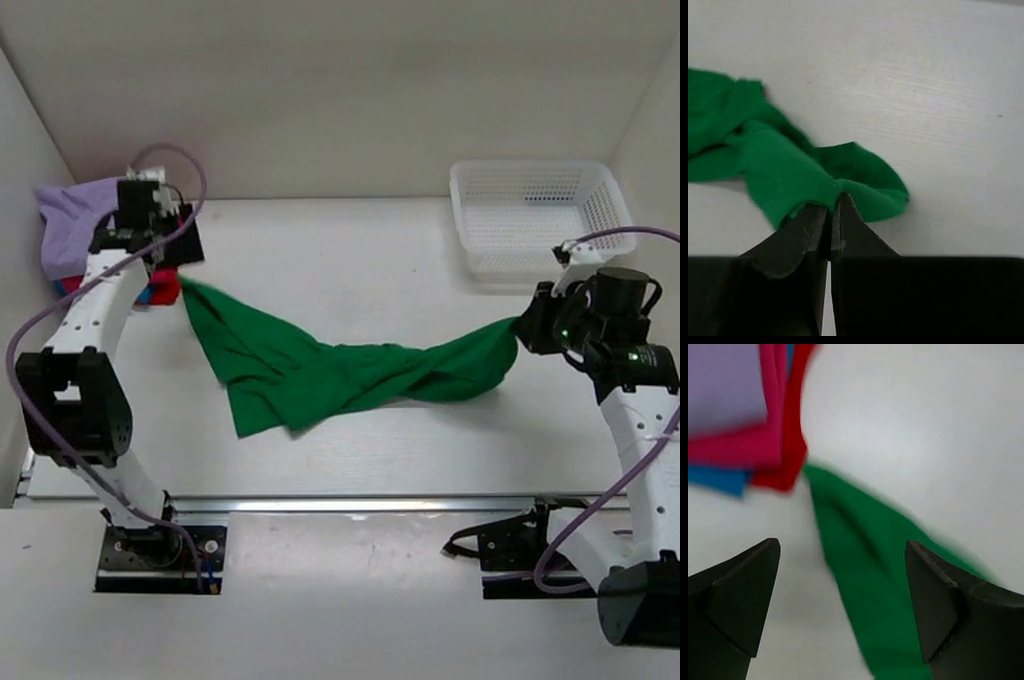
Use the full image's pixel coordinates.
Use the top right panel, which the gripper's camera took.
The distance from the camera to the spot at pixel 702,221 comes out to 0.397 m.
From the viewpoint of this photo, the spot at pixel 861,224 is 0.104 m away.
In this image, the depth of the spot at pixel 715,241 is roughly 0.392 m.
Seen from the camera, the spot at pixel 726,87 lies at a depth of 0.395 m.
